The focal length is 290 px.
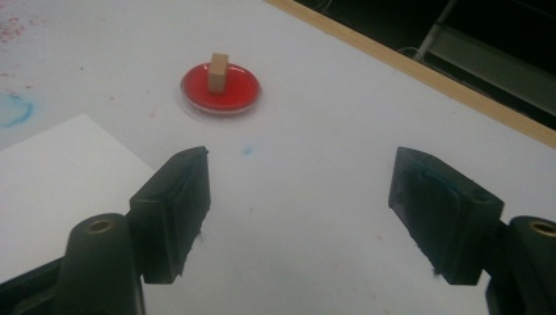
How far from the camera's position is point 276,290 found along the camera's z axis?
0.182 metres

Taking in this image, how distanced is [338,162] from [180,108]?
16.0 centimetres

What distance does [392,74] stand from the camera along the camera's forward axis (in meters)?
0.391

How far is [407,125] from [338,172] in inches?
4.85

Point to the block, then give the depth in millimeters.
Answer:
(218, 72), 261 millimeters

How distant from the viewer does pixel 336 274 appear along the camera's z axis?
196mm

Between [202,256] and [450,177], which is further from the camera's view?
[202,256]

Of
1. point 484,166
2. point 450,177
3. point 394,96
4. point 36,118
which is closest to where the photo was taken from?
point 450,177

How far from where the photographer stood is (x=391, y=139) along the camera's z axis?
0.300 meters

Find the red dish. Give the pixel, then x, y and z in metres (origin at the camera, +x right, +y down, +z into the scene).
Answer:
(241,88), at (-0.035, -0.071, 0.289)

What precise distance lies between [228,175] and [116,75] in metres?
0.168

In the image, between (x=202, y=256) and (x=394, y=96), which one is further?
(x=394, y=96)

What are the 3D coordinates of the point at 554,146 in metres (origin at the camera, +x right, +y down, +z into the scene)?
(0.372, -0.016, 0.379)

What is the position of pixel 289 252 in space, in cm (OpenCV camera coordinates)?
(0.9, 6.6, 20.0)

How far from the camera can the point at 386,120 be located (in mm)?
321

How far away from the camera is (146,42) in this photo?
0.335m

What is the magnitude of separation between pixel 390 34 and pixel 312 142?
1609mm

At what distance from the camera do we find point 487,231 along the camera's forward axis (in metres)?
0.068

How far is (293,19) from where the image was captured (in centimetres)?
44.6
